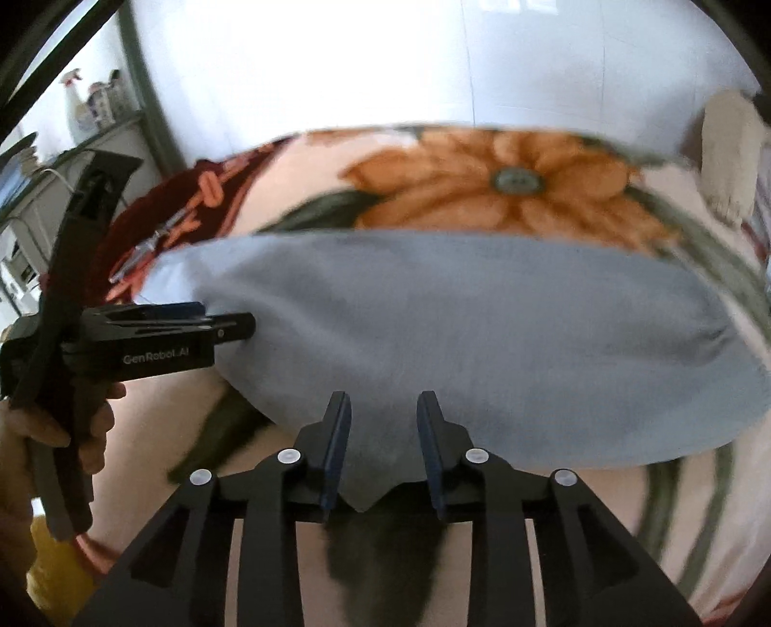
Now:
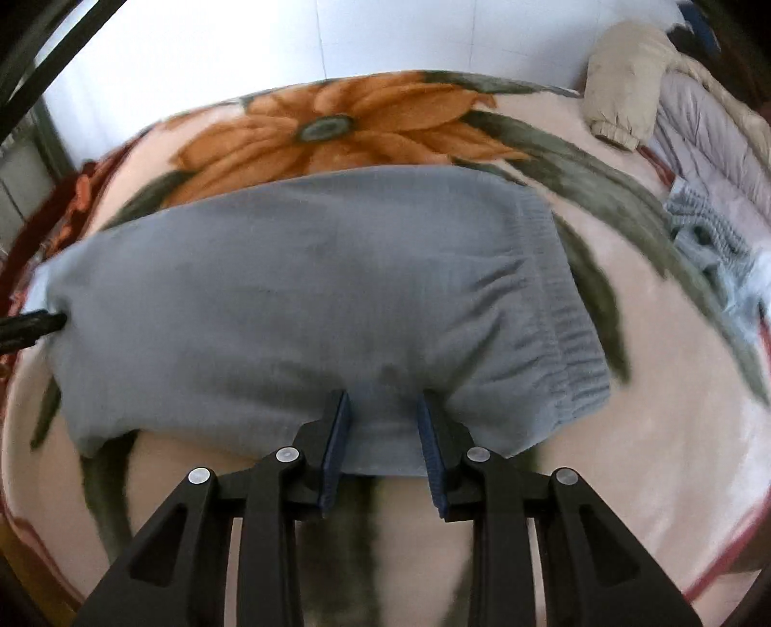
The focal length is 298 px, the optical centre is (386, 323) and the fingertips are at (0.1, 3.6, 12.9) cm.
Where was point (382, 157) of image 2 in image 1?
[585, 225]
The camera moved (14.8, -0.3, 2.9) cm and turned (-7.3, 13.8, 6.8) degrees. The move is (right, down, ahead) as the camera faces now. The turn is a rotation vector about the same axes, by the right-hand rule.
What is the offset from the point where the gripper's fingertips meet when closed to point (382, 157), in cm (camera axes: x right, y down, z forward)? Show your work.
Match in image 1: (585, 225)
Lens distortion: too large to triangulate
Estimated depth ~ 27.0 cm
Right of the camera ~ -0.4 cm
Down from the camera ~ -16.9 cm
Offset = (right, down, depth) - fingertips = (-0.4, -16.9, 27.0) - (0.1, 3.6, 12.9) = (-0.5, -20.5, 14.1) cm
Is that point where the fingertips would close? no
